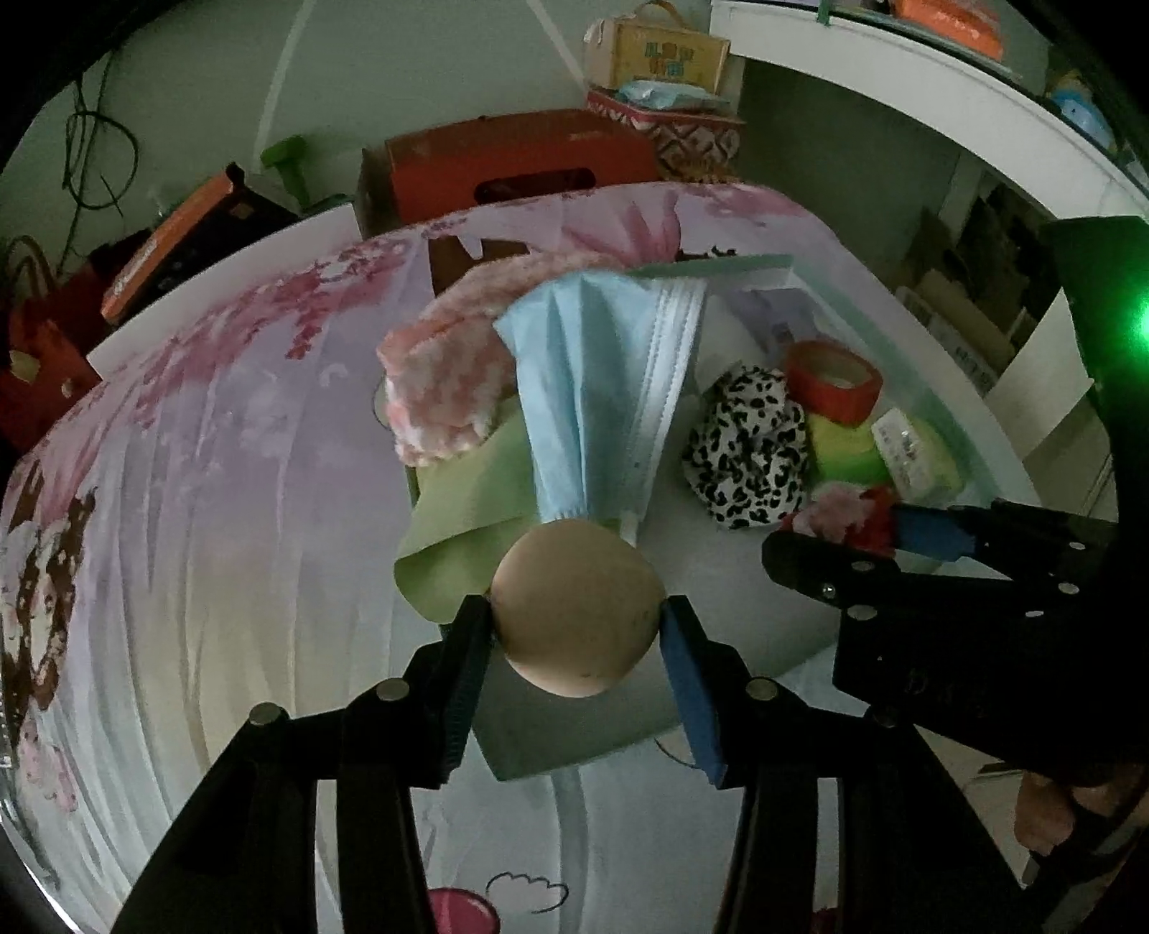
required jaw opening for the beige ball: 46 millimeters
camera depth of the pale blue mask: 132 millimeters
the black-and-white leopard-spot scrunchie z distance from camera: 179 millimeters
